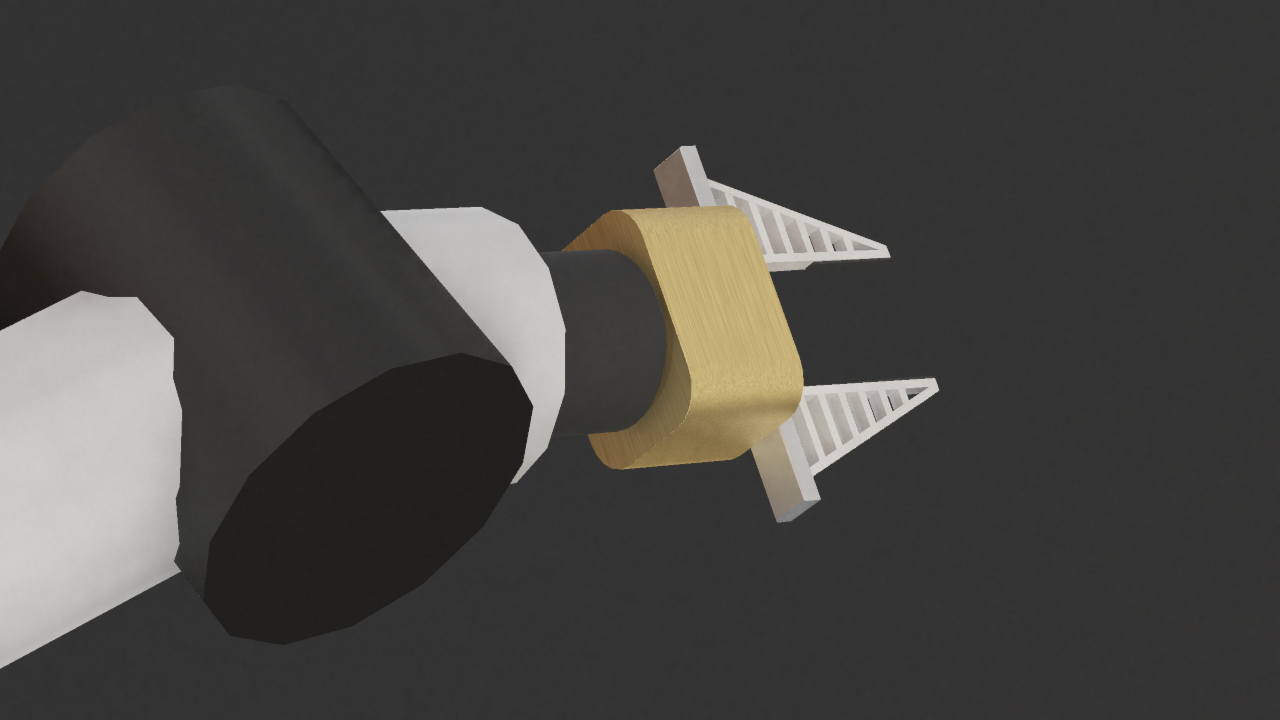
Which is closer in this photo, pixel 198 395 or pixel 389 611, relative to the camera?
pixel 198 395

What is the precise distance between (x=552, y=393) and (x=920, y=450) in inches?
45.19

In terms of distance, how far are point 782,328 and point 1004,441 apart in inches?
42.80

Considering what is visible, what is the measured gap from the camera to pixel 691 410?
1.19 m

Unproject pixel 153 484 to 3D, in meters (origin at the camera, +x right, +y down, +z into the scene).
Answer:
(-0.118, 0.030, 1.086)

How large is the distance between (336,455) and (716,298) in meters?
0.15

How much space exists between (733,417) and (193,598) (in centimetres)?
108.2

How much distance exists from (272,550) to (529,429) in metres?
0.09

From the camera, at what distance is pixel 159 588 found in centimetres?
225.4

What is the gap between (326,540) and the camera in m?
1.11

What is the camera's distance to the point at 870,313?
92.14 inches

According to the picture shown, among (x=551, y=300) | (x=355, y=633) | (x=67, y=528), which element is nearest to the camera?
(x=67, y=528)

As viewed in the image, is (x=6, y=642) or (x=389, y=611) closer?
(x=6, y=642)

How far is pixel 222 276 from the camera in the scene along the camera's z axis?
43.16 inches

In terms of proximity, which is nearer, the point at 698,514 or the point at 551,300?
the point at 551,300

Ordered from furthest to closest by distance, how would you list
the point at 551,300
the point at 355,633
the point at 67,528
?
the point at 355,633 > the point at 551,300 > the point at 67,528

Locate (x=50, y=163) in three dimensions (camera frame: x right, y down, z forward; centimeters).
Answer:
(-31.8, -10.6, 241.9)

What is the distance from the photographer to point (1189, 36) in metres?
2.44

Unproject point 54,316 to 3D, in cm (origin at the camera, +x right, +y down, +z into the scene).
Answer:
(-14.4, -1.1, 110.3)

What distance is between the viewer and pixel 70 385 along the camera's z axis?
3.550 feet

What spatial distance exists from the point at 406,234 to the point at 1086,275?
1.24 metres

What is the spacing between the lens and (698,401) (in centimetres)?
119.0

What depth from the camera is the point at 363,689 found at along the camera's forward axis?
7.266 feet
